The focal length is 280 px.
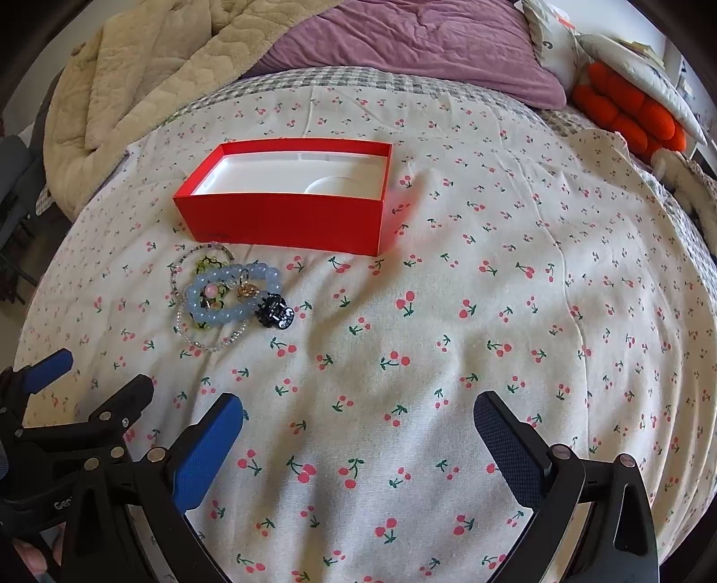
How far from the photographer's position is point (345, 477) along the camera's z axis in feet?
0.440

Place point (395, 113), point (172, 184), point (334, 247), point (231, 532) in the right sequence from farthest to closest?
1. point (395, 113)
2. point (172, 184)
3. point (334, 247)
4. point (231, 532)

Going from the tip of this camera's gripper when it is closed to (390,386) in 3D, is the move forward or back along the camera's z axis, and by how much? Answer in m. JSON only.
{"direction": "forward", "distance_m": 0.035}

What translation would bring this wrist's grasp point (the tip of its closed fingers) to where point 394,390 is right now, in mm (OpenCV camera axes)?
(20, 9, 33)

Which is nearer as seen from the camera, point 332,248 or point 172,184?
point 332,248

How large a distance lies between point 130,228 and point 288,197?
0.795 ft

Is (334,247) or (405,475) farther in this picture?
(334,247)

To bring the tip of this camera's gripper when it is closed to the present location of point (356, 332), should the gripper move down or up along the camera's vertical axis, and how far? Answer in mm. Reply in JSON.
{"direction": "up", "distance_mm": 26}

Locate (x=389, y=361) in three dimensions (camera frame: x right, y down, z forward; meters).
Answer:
(0.019, 0.029, 0.173)

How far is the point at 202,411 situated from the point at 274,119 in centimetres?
39.7

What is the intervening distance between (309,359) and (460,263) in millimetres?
133

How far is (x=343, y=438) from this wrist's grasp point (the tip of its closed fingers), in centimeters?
4.0

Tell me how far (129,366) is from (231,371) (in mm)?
99

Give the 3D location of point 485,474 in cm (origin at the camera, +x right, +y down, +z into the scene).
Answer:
(7.7, 9.7, 13.6)

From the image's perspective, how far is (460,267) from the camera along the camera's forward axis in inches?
7.88

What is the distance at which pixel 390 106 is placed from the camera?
0.317m

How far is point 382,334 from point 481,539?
0.500 feet

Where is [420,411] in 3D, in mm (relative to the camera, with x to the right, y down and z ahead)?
(36, 57, 156)

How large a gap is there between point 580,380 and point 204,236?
34.3cm

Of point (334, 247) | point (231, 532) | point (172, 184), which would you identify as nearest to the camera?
point (231, 532)

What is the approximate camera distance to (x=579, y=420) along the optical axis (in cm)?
14.2

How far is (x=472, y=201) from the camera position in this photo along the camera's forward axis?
0.245 m

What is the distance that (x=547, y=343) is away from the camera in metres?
0.175

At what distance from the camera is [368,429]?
150 millimetres

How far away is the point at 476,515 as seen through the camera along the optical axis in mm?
123

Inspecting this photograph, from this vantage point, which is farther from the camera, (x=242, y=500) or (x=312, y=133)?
(x=312, y=133)

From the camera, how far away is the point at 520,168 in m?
0.269
